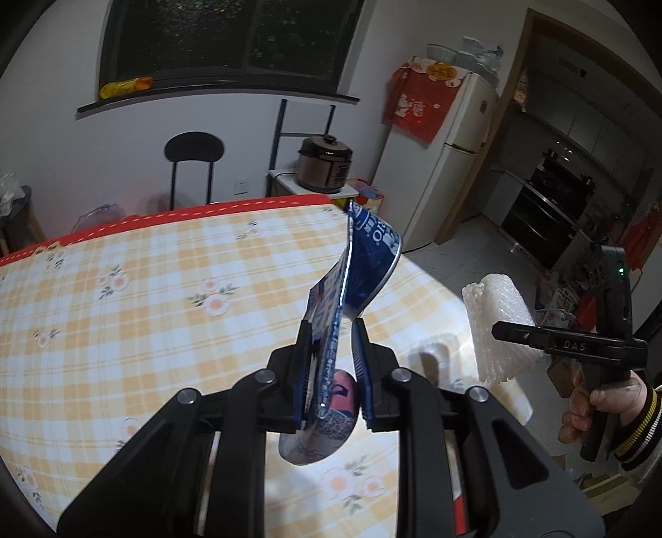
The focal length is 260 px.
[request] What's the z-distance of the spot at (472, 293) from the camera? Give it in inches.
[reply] About 10.0 in.
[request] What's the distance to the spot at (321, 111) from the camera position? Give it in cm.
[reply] Looks like 133.5 cm.
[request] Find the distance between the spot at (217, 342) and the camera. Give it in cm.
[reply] Estimated at 28.7 cm.
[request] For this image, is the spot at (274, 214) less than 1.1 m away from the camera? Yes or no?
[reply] yes
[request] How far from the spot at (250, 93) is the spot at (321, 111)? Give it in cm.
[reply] The distance is about 47.3 cm.
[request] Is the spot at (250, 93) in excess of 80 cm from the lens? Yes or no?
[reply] yes
